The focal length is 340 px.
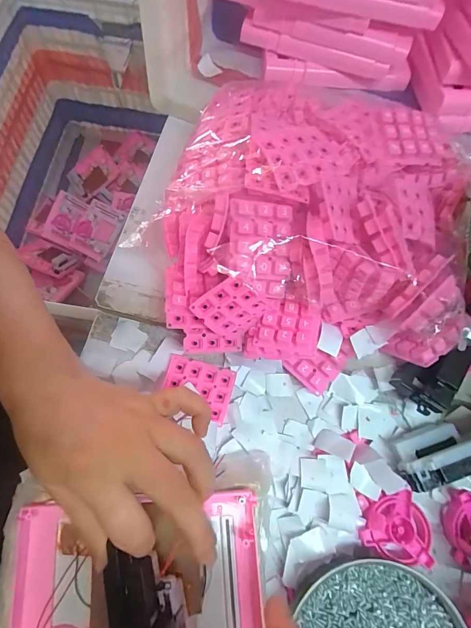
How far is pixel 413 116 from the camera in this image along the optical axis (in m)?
0.304

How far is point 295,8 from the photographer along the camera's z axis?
0.353 meters

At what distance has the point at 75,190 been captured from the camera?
111.8 centimetres

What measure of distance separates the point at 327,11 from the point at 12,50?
0.915 metres

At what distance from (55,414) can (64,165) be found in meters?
1.195

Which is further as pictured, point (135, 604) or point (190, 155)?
point (190, 155)

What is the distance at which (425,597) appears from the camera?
0.258 meters

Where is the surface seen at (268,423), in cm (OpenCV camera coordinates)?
(2.8, 9.7, 30.0)

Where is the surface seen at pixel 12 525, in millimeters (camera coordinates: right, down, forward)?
(-155, 148, 221)

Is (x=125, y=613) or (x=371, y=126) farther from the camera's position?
(x=371, y=126)

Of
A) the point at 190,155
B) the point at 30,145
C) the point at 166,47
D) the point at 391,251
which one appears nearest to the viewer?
the point at 391,251

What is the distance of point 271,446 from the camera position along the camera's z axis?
29.0cm

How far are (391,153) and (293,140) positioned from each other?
0.289 ft

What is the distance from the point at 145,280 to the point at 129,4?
0.865 m

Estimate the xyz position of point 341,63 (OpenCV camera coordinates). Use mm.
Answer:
(113, -270, 394)

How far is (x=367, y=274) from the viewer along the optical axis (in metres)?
0.272

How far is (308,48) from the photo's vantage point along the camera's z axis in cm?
38.7

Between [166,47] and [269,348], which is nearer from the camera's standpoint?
[269,348]

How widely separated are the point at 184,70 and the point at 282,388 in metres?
0.357

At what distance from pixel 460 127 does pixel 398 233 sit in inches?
9.12

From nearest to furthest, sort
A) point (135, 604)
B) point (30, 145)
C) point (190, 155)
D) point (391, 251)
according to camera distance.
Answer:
point (135, 604), point (391, 251), point (190, 155), point (30, 145)

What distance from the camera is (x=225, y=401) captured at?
0.975 feet

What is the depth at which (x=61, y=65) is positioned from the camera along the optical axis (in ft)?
3.290
